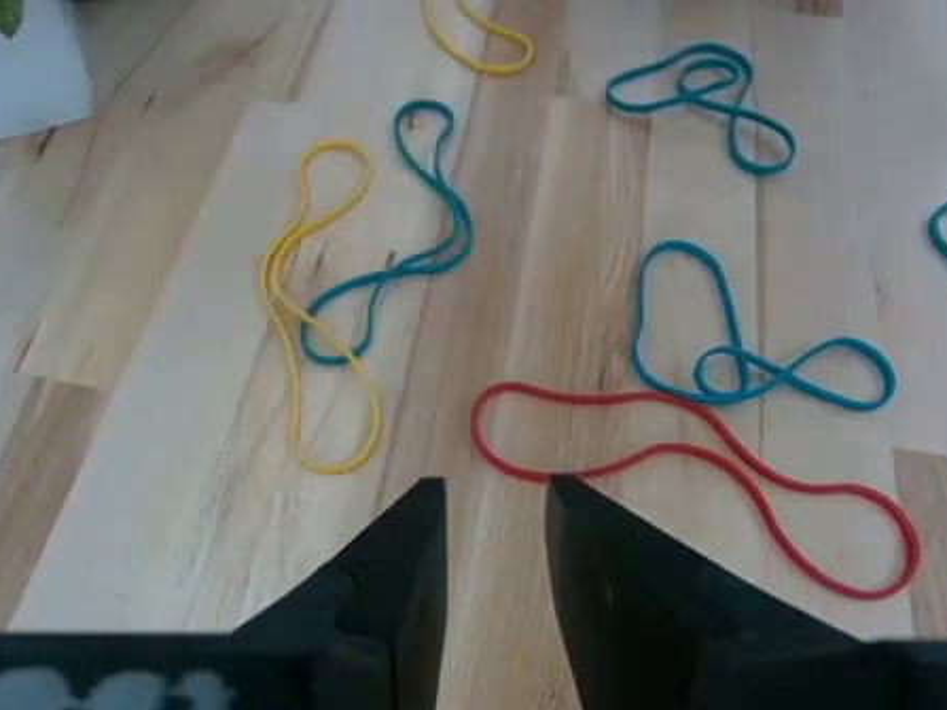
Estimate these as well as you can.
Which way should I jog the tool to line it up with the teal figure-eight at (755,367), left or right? right
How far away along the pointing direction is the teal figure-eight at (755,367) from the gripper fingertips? around 13.3cm
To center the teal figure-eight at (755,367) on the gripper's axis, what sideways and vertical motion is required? 10.0cm to the right, 2.0cm down
